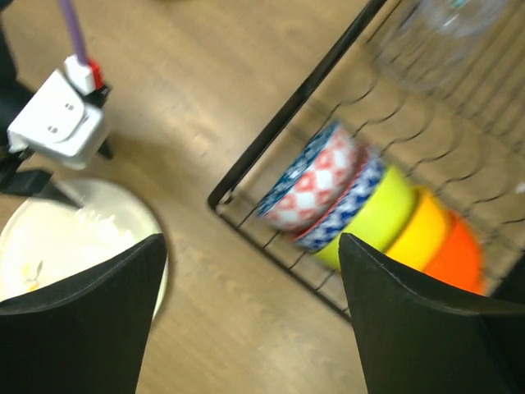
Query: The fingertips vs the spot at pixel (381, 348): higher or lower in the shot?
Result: higher
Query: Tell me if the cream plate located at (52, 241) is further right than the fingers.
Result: no
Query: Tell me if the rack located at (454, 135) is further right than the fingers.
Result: yes
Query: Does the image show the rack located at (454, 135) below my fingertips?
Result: no
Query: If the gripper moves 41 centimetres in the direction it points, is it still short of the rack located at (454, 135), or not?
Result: no
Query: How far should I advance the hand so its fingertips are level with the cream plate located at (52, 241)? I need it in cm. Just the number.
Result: 12.3
